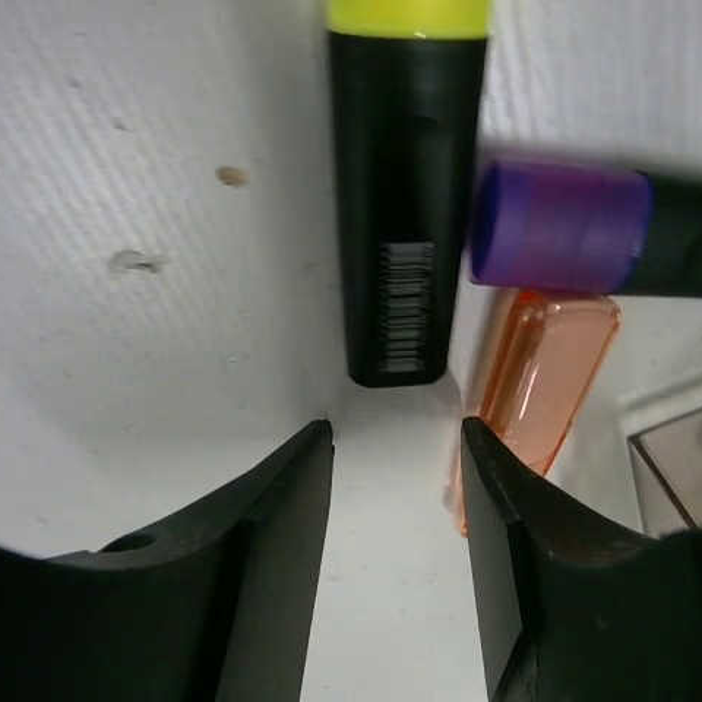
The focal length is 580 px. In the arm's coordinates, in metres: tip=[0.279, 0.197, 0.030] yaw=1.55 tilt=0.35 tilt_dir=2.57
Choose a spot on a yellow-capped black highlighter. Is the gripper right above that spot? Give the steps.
Yellow-capped black highlighter: at (405, 57)
Going straight down, the gripper lands at: (393, 415)
Offset right in the image ≈ 0.001 m
Offset up in the image ≈ 0.087 m
Image right, in the arm's axes = (cos(yaw), sin(yaw)) = (cos(1.55), sin(1.55)) = (0.021, 1.000)
Image up, in the arm's axes = (-sin(yaw), cos(yaw)) = (-1.000, 0.021)
Move = offset right * image right + offset up * image up = 0.001 * (0.021, 1.000) + 0.087 * (-1.000, 0.021) = (-0.087, 0.003) m
Goal = tip + move = (0.279, 0.197) + (-0.087, 0.003) = (0.192, 0.200) m
Length of the move = sqrt((-0.087)^2 + 0.003^2) = 0.087 m
Lined up (within 0.02 m)? 0.087 >= 0.02, so no
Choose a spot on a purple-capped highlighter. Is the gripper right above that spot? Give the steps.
Purple-capped highlighter: at (555, 225)
Going straight down, the gripper lands at: (393, 415)
Offset right in the image ≈ 0.031 m
Offset up in the image ≈ 0.057 m
Image right, in the arm's axes = (cos(yaw), sin(yaw)) = (cos(1.55), sin(1.55)) = (0.021, 1.000)
Image up, in the arm's axes = (-sin(yaw), cos(yaw)) = (-1.000, 0.021)
Move = offset right * image right + offset up * image up = 0.031 * (0.021, 1.000) + 0.057 * (-1.000, 0.021) = (-0.056, 0.032) m
Goal = tip + move = (0.279, 0.197) + (-0.056, 0.032) = (0.223, 0.229) m
Length of the move = sqrt((-0.056)^2 + 0.032^2) = 0.064 m
Lined up (within 0.02 m)? 0.064 >= 0.02, so no
